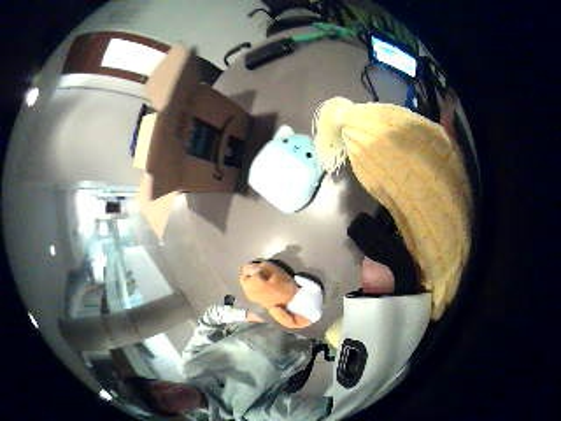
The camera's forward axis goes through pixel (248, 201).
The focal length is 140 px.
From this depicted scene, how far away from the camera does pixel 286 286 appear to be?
23.1 centimetres

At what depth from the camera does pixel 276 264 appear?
0.293 metres

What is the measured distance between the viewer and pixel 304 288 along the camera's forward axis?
227 mm

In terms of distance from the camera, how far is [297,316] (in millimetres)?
200

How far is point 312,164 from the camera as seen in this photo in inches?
7.17

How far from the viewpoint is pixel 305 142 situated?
19.0 centimetres

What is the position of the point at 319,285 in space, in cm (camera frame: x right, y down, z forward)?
(15.0, 17.8, 23.8)

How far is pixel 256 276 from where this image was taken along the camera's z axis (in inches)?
9.22

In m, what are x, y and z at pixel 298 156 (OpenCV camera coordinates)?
(0.072, -0.064, 0.185)

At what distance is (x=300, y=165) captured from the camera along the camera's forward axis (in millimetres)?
183

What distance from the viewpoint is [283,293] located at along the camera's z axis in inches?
8.85

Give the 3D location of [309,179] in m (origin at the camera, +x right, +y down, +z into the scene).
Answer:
(0.088, -0.032, 0.188)
